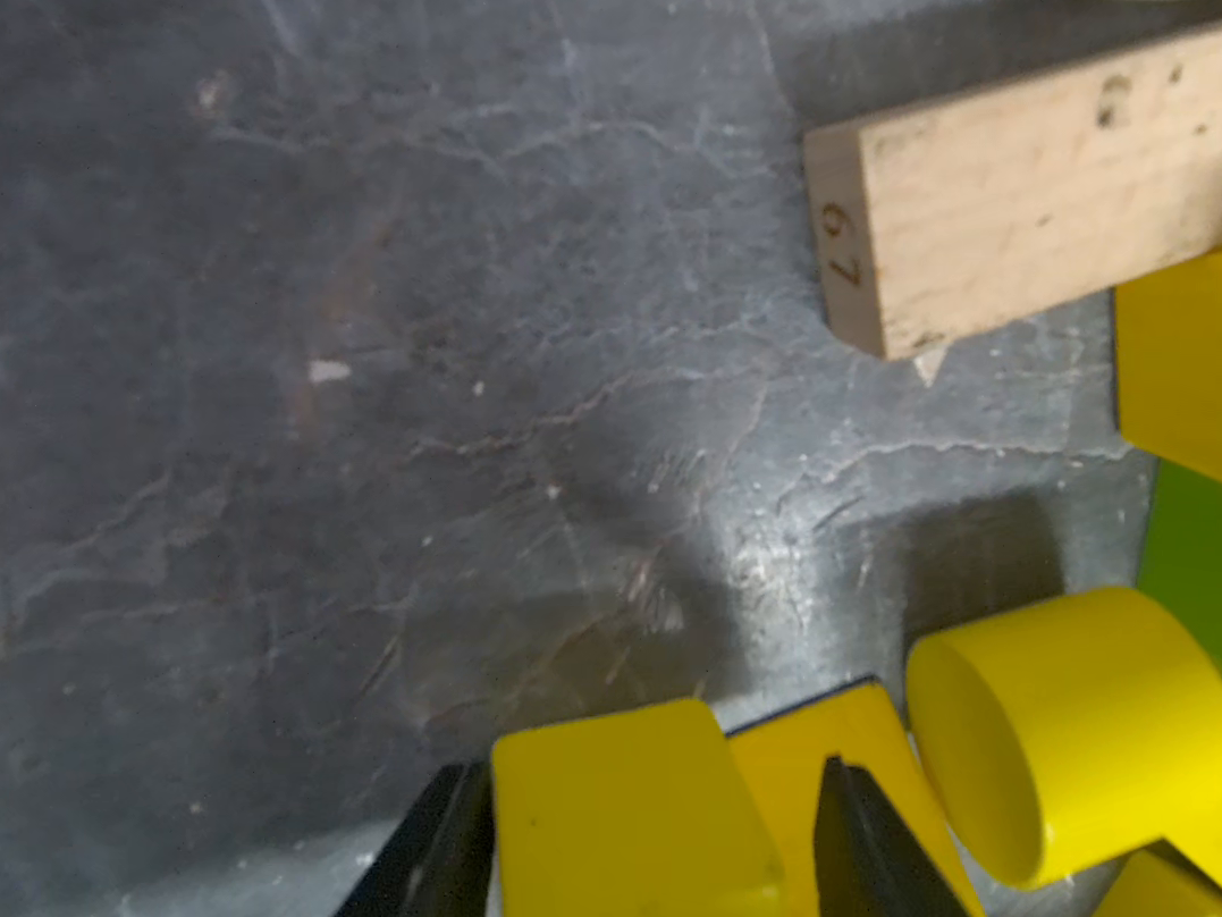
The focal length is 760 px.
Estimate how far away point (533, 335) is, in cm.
8.7
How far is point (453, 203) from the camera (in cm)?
8.2
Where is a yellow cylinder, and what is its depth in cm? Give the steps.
Position in the image: (1070, 706)
Edges: (932, 782), (1217, 672)
Size in pixels = √((1217 - 932)² + (782 - 672)²) = 305 px
True size ≈ 3.9 cm
Depth = focal length · true size / size in pixels = 760 · 3.9 / 305 = 9.7 cm
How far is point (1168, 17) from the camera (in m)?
0.099
